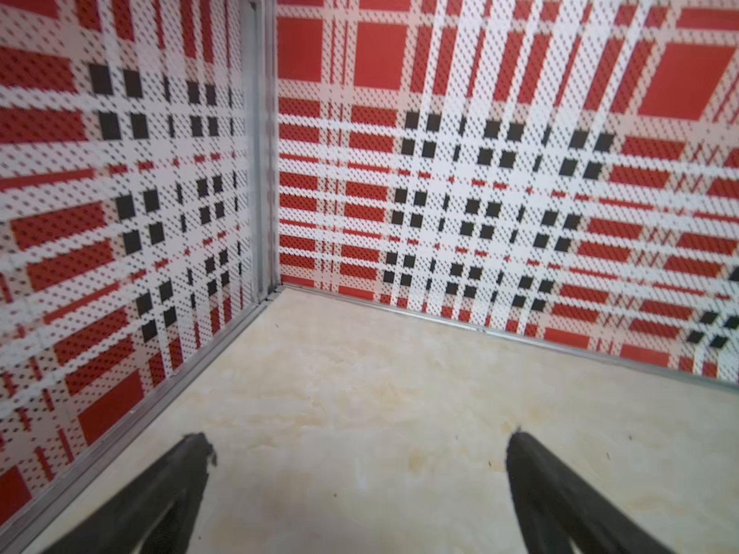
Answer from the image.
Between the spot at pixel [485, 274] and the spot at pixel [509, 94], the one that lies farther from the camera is the spot at pixel [485, 274].
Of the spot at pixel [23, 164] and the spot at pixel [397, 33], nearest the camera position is the spot at pixel [23, 164].
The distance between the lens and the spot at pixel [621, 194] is 44.4 centimeters.
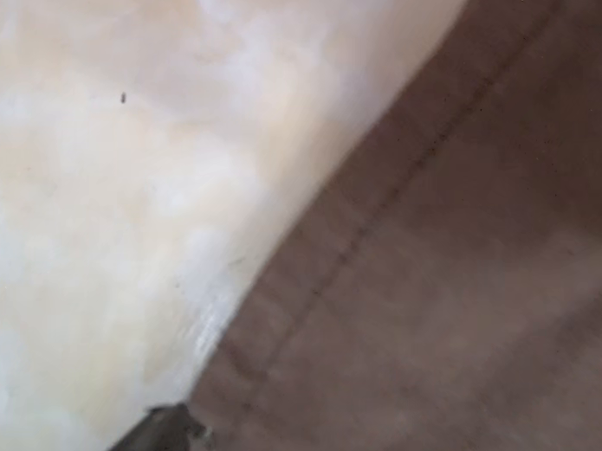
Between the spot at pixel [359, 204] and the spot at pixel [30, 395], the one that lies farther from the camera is the spot at pixel [30, 395].
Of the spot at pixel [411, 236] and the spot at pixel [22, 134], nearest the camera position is the spot at pixel [411, 236].
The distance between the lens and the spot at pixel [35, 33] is 15.2 centimeters.
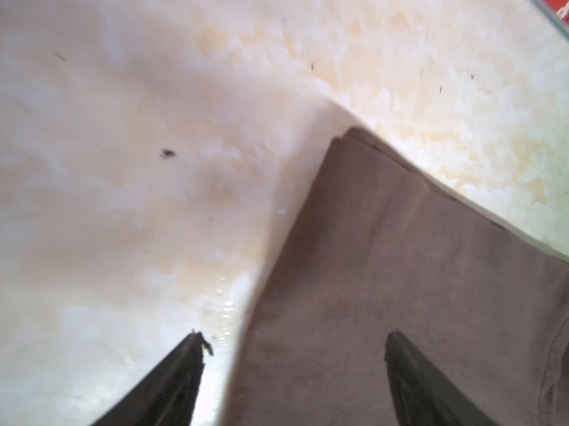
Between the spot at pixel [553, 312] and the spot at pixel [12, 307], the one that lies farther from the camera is the spot at pixel [553, 312].
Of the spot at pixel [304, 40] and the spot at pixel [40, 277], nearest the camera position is the spot at pixel [40, 277].
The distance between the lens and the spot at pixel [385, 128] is 19.2 centimeters.
